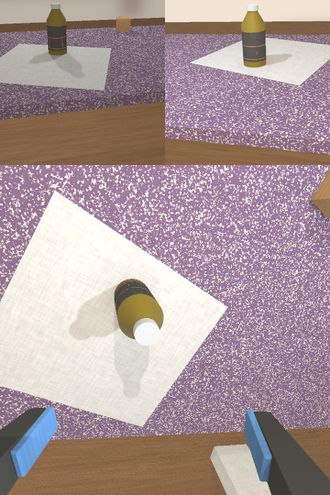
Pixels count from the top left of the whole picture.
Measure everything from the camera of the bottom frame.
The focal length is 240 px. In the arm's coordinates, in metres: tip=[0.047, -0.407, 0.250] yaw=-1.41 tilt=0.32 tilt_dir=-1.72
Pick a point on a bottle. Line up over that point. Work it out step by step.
Bottle: pixel (138, 312)
Spot straight below the gripper: (110, 258)
Gap right in the image ≈ 0.023 m
Gap up in the image ≈ -0.046 m
Image right, in the arm's axes = (cos(yaw), sin(yaw)) = (cos(-1.41), sin(-1.41)) = (0.160, -0.987)
Image up, in the arm's axes = (-sin(yaw), cos(yaw)) = (0.987, 0.160)
Move = gap right × image right + gap up × image up = 0.023 × (0.160, -0.987) + (-0.046) × (0.987, 0.160) = (-0.042, -0.030) m
Target = tip + move = (0.047, -0.407) + (-0.042, -0.030) = (0.005, -0.437) m
Distance to move = √((-0.042)² + (-0.030)²) = 0.052 m
Lined up before moving (within 0.02 m)? 0.052 ≥ 0.02, so no
